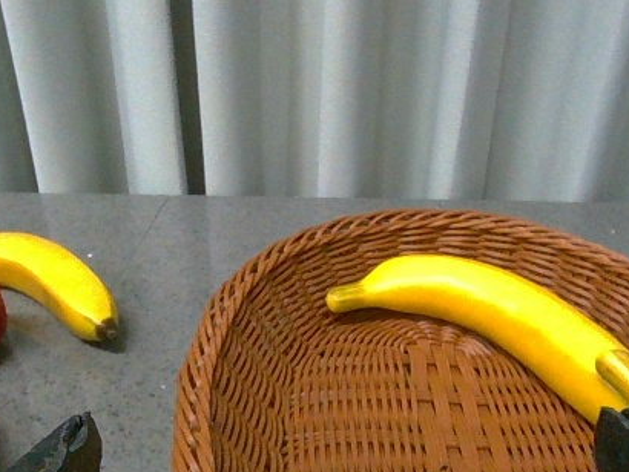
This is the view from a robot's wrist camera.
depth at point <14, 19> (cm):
55
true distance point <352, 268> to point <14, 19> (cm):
40
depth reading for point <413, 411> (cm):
32
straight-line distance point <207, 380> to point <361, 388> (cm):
11
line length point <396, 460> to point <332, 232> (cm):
16
